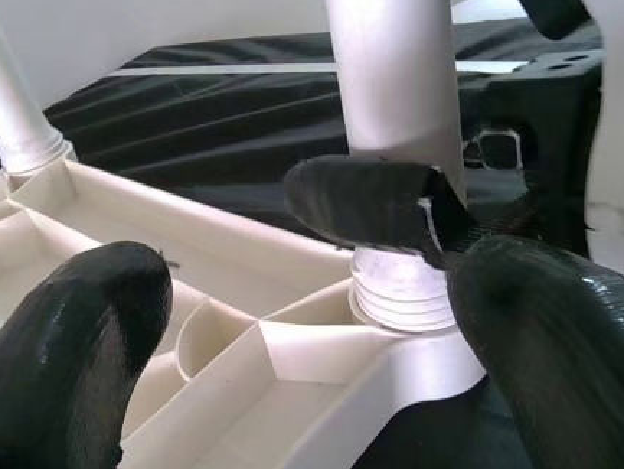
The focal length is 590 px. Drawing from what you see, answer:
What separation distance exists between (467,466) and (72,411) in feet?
0.588

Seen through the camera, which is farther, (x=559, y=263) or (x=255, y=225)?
(x=255, y=225)

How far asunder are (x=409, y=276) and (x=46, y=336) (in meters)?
0.151

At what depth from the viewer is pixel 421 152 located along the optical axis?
18.0 cm

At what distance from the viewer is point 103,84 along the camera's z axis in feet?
2.476

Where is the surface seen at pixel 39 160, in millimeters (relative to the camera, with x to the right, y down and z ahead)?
(-203, -55, 420)

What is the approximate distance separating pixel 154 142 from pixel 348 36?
16.40 inches

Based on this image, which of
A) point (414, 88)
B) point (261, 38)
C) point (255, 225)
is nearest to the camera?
point (414, 88)

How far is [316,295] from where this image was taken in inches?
9.42

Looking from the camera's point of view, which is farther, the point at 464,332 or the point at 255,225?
the point at 255,225

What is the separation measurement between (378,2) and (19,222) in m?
0.298

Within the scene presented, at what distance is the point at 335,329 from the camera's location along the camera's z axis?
220 mm

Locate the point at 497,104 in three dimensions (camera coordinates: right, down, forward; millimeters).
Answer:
(53, -37, 171)

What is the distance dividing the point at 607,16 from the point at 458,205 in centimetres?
5.5

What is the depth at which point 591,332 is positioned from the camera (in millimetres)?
69

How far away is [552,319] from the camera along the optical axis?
75 millimetres

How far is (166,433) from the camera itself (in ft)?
0.666

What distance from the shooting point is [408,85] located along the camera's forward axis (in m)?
0.171

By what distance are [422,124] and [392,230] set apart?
0.112 feet

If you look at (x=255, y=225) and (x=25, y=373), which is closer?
(x=25, y=373)

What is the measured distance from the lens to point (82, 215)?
39.7 cm

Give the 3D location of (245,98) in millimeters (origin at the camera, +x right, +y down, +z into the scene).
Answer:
(-68, -137, 591)

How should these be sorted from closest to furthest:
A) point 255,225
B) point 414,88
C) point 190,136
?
point 414,88, point 255,225, point 190,136
